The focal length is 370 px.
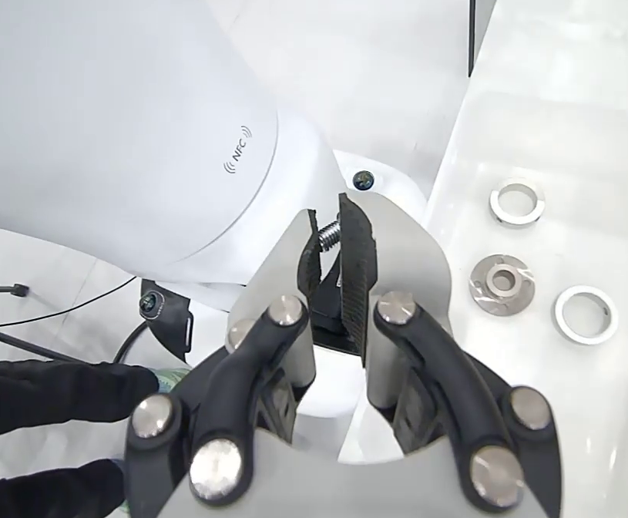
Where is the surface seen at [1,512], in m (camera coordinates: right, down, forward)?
(-0.597, 0.484, 0.773)

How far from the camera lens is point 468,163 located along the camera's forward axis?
365 millimetres

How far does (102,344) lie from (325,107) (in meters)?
1.111

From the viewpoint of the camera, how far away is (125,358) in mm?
1343

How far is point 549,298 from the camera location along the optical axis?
12.11 inches

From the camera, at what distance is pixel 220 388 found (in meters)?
0.075

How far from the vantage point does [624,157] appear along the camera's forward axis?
309 millimetres

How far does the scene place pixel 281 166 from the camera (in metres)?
0.308

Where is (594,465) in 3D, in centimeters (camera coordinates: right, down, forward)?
(21.5, 16.4, 26.8)

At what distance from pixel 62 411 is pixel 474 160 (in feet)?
3.404

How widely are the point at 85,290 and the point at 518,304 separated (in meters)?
1.548

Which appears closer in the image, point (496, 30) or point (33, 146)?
point (33, 146)

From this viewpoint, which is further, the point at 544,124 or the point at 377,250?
the point at 544,124

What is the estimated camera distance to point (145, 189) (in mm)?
238

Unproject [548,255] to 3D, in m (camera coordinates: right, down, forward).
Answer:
(0.212, 0.000, 0.316)

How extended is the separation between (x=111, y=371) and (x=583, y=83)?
1.203 meters

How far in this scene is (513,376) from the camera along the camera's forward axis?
0.305 metres

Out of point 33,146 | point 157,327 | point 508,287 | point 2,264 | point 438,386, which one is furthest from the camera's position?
point 2,264

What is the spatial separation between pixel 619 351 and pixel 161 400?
348 millimetres

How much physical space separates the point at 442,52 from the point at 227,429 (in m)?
1.322

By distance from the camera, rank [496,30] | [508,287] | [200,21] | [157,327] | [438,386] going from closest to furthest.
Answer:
1. [438,386]
2. [200,21]
3. [508,287]
4. [496,30]
5. [157,327]

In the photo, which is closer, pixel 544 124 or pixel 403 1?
pixel 544 124

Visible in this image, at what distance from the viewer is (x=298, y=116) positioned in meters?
0.342
